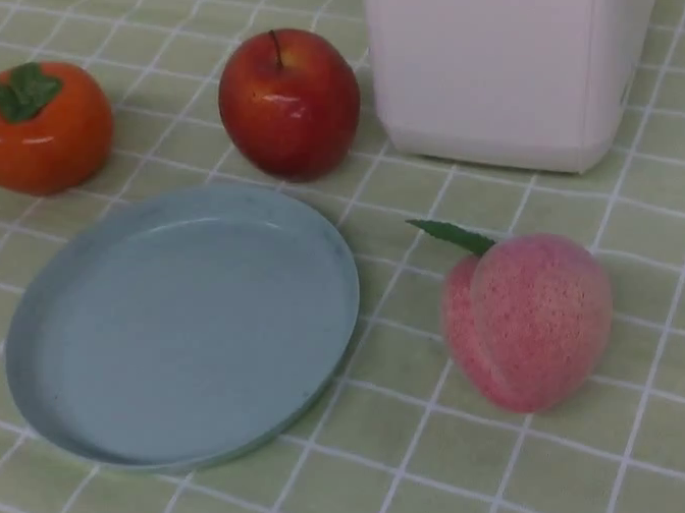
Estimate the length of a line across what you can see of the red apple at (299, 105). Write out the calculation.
Actual size ≈ 7.8 cm
Edge pixels: (218, 96), (358, 112)
Size in pixels = √((358 - 218)² + (112 - 96)²) = 141 px
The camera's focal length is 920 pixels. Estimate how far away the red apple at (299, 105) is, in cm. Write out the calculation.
Depth = focal length · actual size / size in pixels = 920 · 7.8 / 141 = 50.9 cm
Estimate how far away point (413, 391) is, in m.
0.458
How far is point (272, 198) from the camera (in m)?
0.527
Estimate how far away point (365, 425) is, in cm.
45.0
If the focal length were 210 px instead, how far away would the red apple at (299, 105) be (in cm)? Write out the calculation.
Depth = focal length · actual size / size in pixels = 210 · 7.8 / 141 = 11.6 cm
